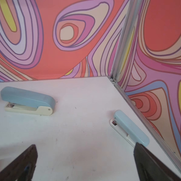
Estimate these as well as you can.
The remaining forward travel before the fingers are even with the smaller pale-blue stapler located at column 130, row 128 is 14 cm.
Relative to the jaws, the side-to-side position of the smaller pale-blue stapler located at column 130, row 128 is 11 cm to the right.
